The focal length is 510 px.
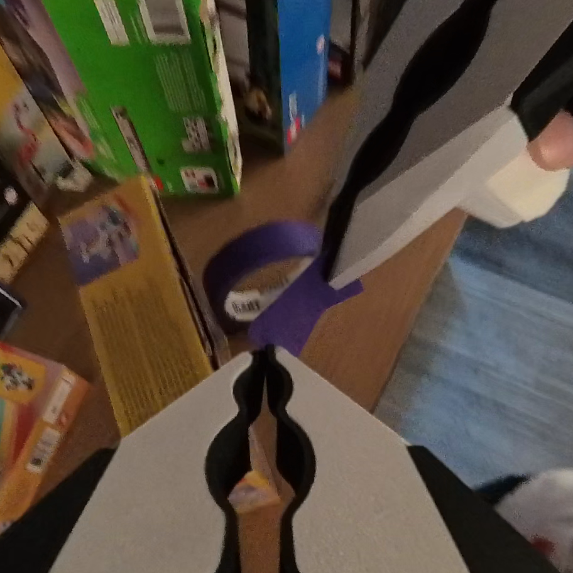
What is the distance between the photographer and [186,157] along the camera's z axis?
43.5 cm

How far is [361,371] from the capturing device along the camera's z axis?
39.8cm

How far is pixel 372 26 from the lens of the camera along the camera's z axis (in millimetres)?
498

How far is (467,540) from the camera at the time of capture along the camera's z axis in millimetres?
71

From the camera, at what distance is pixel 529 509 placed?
0.36 metres

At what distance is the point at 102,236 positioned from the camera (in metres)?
0.23

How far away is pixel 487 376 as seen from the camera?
1580mm

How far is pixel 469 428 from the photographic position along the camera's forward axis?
1504 millimetres

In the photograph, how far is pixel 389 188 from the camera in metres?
0.15
